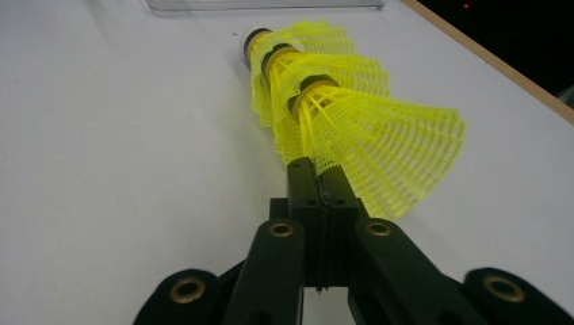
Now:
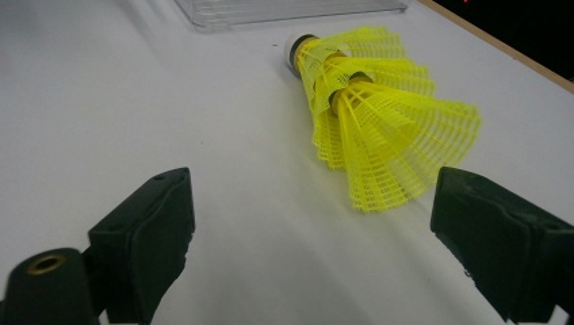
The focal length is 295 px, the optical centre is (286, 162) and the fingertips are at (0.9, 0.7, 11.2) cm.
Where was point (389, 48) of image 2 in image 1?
[338, 41]
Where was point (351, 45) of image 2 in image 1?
[302, 38]
